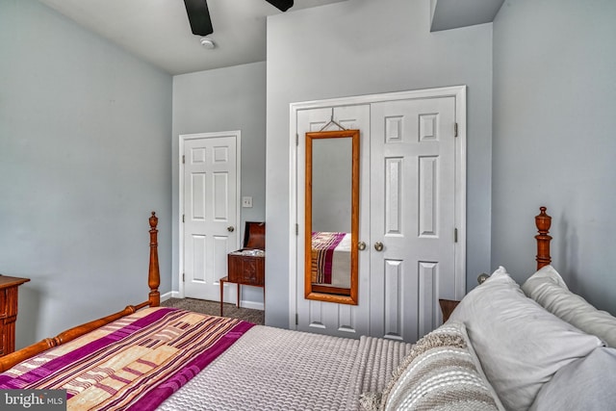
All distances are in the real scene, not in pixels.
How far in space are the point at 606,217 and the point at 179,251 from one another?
12.7 feet

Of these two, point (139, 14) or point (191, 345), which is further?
point (139, 14)

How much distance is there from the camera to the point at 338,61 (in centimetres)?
227

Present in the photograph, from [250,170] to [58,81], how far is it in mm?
1877

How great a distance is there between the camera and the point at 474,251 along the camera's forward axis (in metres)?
2.05

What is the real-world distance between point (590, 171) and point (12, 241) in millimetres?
3491

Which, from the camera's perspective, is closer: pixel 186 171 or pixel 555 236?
pixel 555 236

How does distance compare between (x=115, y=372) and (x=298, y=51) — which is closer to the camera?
(x=115, y=372)

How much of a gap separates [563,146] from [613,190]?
35cm

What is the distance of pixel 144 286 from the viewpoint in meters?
3.26

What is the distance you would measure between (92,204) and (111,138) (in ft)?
2.35

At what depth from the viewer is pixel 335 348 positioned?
128 centimetres

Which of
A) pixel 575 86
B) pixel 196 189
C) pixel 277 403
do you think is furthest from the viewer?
pixel 196 189

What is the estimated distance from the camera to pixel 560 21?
1176mm

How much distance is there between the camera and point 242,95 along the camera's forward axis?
336cm

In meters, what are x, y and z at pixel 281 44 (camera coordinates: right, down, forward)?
(-0.23, -1.41, 2.41)

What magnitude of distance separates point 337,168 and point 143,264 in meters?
2.59

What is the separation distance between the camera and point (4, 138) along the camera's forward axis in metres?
2.05

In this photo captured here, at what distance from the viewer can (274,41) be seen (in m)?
2.43

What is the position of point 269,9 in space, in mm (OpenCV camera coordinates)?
(-325, -1680, 2352)

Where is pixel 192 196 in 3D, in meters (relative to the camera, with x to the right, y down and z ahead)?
(-1.51, -0.11, 3.59)

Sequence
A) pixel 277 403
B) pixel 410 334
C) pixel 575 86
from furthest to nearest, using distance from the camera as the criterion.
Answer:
pixel 410 334
pixel 575 86
pixel 277 403

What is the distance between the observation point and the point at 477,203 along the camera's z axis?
2.04 meters
